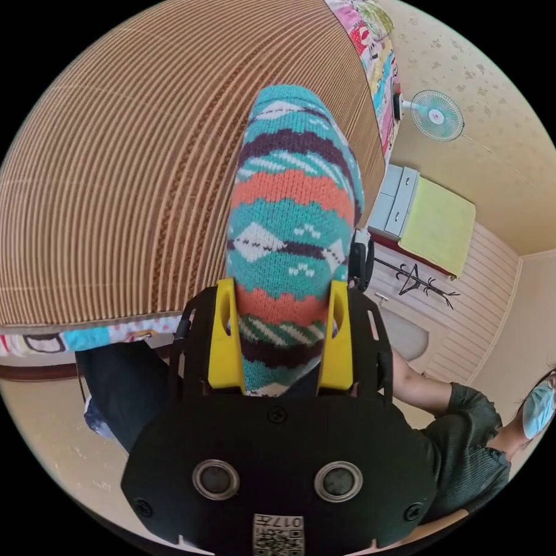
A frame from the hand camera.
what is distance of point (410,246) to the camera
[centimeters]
About 168.1 centimeters

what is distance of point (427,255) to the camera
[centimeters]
About 157.5 centimeters

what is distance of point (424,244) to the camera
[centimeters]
About 158.2 centimeters

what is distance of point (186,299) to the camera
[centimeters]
About 28.8 centimeters

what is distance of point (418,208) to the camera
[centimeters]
About 156.9 centimeters

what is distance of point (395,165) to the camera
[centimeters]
About 161.2 centimeters

